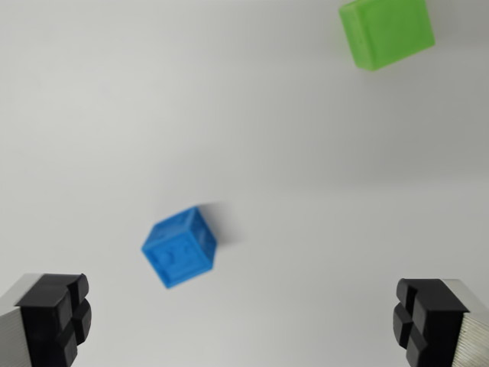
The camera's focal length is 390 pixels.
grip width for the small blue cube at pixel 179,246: 74 millimeters
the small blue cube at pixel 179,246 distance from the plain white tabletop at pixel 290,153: 147 millimeters
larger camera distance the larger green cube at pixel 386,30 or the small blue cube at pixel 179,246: The small blue cube
